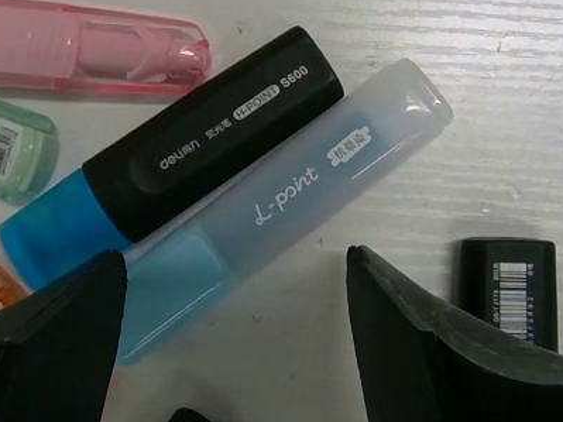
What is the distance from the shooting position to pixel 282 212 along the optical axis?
0.15 m

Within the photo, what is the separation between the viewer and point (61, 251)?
0.502 ft

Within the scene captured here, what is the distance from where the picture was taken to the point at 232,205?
0.15 meters

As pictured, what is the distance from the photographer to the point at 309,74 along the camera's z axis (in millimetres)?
149

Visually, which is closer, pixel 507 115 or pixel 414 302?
pixel 414 302

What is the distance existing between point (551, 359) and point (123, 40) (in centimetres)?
12.8

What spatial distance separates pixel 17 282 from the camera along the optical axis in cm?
16.7

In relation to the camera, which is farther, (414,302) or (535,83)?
(535,83)

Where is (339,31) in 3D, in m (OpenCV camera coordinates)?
(0.016, -0.051, 0.157)

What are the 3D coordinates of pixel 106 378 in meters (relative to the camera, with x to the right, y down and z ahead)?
(-0.040, 0.038, 0.127)

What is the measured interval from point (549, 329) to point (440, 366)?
0.282 feet

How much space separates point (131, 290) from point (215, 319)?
0.03m

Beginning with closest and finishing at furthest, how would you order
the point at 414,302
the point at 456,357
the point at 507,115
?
the point at 456,357 → the point at 414,302 → the point at 507,115

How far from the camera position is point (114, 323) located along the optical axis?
0.14m

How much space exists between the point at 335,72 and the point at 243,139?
3.1 cm

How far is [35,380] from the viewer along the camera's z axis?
0.288 feet

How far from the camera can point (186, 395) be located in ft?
0.55

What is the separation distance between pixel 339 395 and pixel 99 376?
7.3 cm

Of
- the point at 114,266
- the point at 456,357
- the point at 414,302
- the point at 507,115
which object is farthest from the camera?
the point at 507,115

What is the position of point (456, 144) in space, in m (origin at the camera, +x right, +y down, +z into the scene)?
(0.049, -0.019, 0.157)

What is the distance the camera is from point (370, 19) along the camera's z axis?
0.513 feet

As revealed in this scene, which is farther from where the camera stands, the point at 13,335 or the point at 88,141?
the point at 88,141

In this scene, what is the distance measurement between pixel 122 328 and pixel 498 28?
0.425 ft
